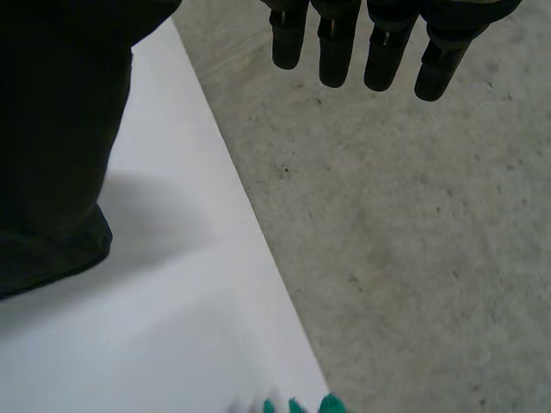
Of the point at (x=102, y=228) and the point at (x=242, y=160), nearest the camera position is the point at (x=102, y=228).
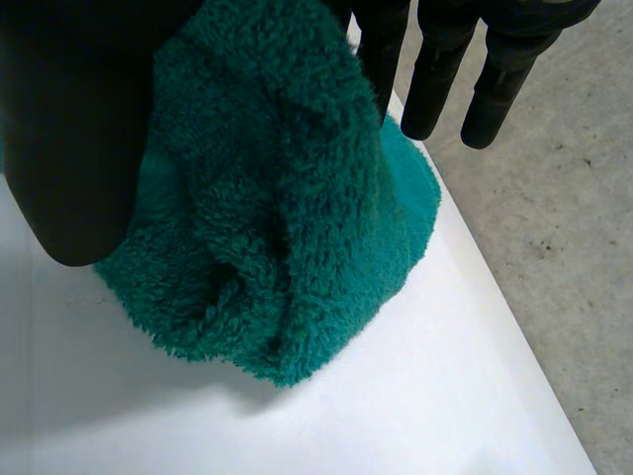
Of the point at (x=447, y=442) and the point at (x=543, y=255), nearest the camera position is the point at (x=447, y=442).
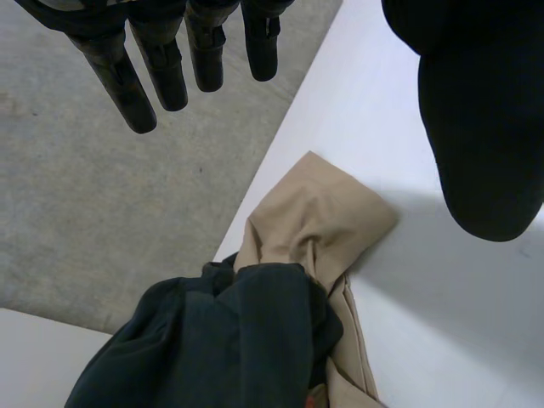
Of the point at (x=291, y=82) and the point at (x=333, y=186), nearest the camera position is the point at (x=333, y=186).
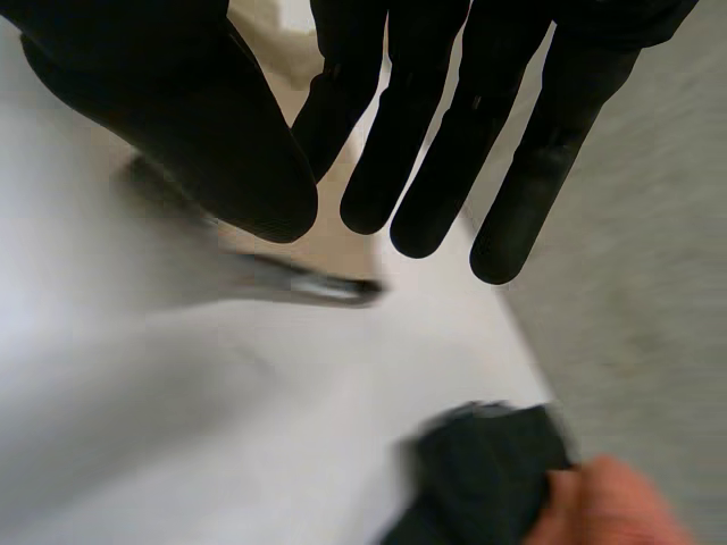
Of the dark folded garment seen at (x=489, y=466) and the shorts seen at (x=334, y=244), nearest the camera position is the dark folded garment.
